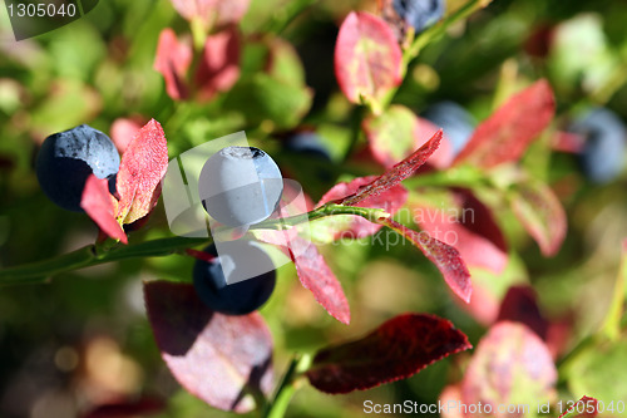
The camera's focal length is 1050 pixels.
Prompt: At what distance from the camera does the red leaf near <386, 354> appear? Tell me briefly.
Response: Roughly 10.1cm from the viewpoint.

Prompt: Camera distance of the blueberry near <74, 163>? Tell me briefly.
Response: Estimated at 9.0cm.

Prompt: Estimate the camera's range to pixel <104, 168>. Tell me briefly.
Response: I'd say 9.2cm.

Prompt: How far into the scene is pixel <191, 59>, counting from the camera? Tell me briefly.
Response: I'd estimate 11.7cm.

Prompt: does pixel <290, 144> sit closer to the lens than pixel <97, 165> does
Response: No.

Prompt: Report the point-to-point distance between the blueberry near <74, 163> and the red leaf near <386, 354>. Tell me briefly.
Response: roughly 3.5cm

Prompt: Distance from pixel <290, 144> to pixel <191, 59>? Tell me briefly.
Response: Best guess: 1.5cm.

